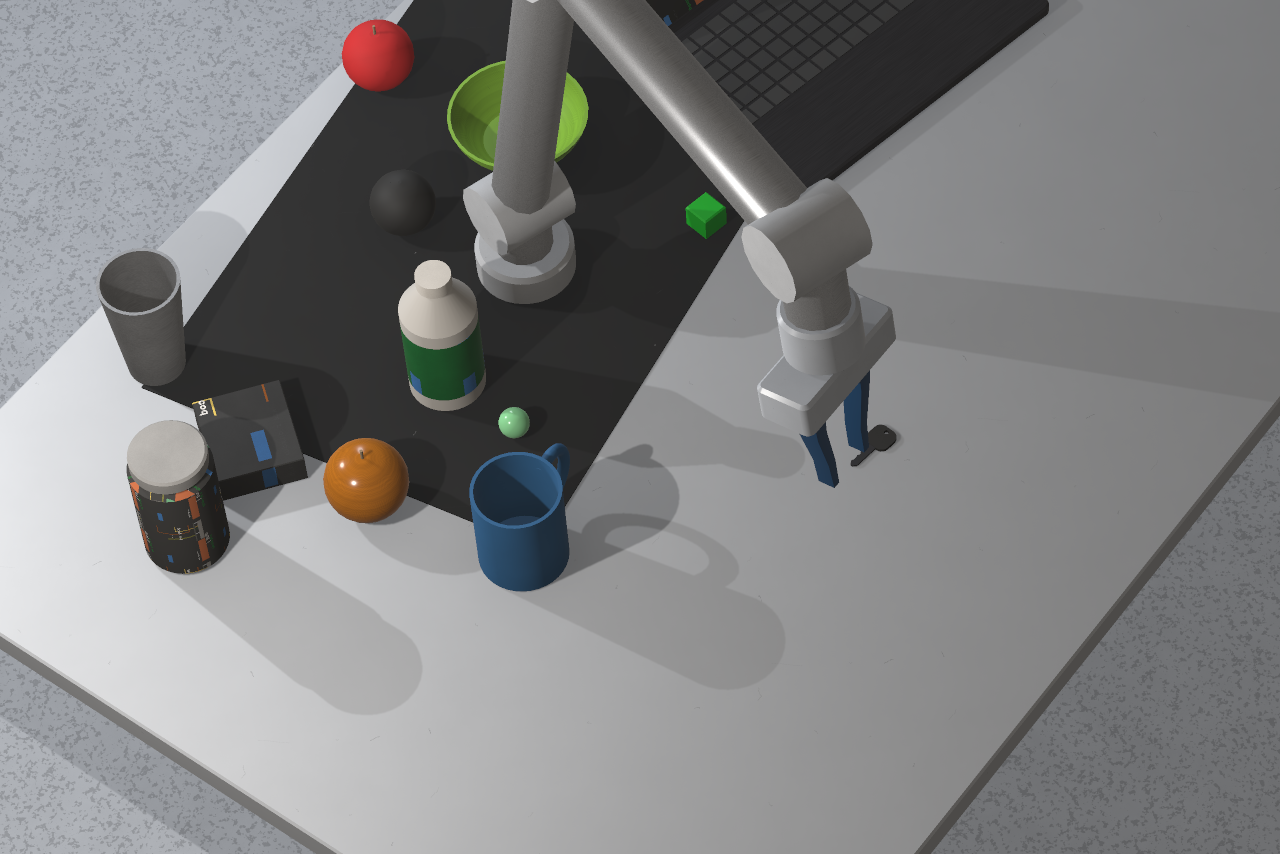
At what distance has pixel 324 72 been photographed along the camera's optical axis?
15.459 feet

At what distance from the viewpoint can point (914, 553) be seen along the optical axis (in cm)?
357.2

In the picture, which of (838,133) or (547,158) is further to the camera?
(838,133)

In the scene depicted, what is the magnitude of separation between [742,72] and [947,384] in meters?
0.372

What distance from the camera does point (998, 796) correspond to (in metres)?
4.154

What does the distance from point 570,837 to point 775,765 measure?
6.76 inches

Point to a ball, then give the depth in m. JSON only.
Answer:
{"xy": [514, 422], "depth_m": 3.637}

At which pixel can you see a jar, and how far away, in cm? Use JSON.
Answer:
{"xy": [177, 497], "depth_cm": 350.4}

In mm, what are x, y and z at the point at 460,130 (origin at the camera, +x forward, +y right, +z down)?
(3823, -156, -257)

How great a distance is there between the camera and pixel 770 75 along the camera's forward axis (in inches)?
151.66

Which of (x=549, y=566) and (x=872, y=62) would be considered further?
(x=872, y=62)

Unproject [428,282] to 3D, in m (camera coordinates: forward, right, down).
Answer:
(3.572, -0.171, -0.117)

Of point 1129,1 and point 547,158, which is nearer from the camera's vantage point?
point 547,158

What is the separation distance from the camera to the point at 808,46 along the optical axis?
3869mm

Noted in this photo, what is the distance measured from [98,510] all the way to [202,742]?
9.73 inches

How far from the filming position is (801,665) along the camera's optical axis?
3.515 meters

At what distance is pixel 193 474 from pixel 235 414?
0.162 m

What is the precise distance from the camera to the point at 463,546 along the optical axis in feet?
11.803

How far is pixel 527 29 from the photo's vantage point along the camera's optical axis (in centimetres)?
338.7
